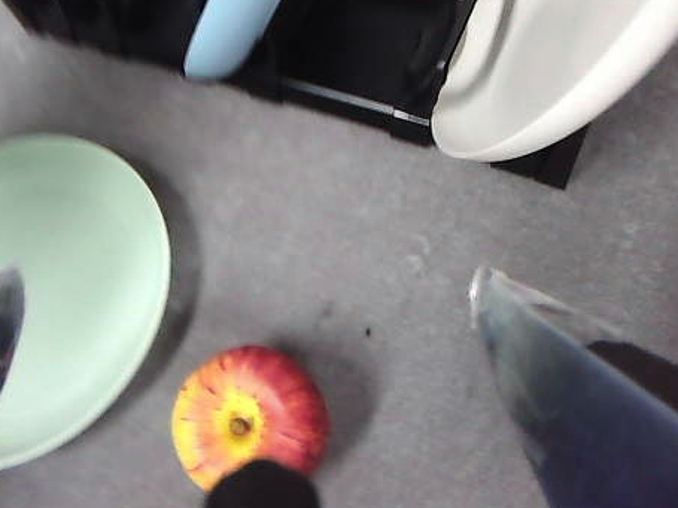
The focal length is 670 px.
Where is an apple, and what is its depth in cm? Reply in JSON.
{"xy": [248, 405], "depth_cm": 29.9}
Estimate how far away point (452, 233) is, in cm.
38.0
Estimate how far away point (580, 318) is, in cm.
11.1
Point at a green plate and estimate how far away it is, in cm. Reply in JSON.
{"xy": [49, 204], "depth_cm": 43.4}
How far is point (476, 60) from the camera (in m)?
0.407
